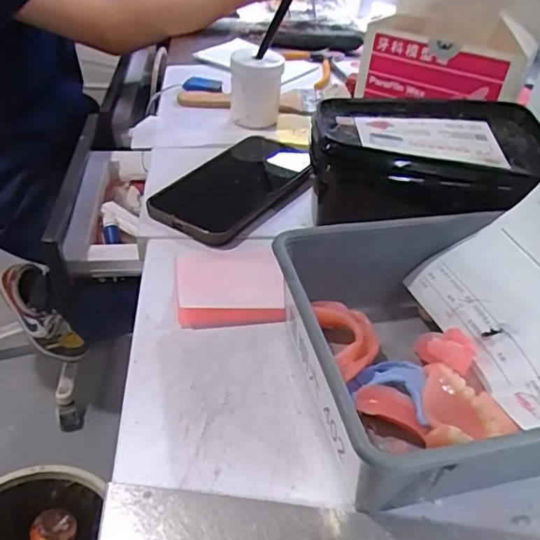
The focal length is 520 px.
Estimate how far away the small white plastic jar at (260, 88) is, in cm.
55.8
